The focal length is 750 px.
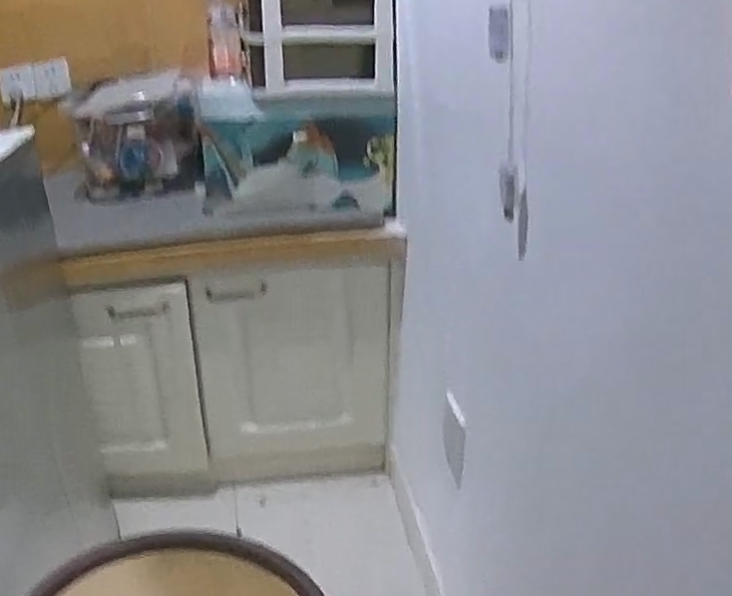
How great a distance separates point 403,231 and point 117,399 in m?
0.593

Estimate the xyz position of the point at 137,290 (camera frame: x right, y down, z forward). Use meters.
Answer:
(-0.383, -0.021, 1.231)

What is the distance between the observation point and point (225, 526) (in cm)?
133.9

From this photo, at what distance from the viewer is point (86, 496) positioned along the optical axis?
3.518ft

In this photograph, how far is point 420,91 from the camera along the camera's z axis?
109.4 cm

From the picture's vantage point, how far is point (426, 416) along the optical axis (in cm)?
118.8

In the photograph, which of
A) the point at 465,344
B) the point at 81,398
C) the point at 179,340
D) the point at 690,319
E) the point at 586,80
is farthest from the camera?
the point at 179,340

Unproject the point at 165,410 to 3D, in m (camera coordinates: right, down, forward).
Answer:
(-0.369, 0.204, 1.334)

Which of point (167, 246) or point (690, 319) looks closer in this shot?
point (690, 319)

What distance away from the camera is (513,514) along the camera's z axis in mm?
812

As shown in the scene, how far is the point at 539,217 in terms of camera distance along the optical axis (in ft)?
2.319

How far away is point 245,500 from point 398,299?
49.6cm

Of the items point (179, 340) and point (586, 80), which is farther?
point (179, 340)

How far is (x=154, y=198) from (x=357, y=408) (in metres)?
0.563

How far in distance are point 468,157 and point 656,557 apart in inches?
21.78

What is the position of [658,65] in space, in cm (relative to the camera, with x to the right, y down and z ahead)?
(20.1, -16.8, 47.3)

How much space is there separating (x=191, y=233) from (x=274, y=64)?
31.7 centimetres

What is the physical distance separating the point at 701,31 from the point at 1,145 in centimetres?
87.6

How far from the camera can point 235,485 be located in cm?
144.0

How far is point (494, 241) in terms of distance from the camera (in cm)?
84.5

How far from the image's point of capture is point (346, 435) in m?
1.444

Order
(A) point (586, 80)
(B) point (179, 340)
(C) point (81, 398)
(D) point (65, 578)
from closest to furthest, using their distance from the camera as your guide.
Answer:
(D) point (65, 578) → (A) point (586, 80) → (C) point (81, 398) → (B) point (179, 340)

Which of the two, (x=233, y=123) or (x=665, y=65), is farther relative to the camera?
(x=233, y=123)
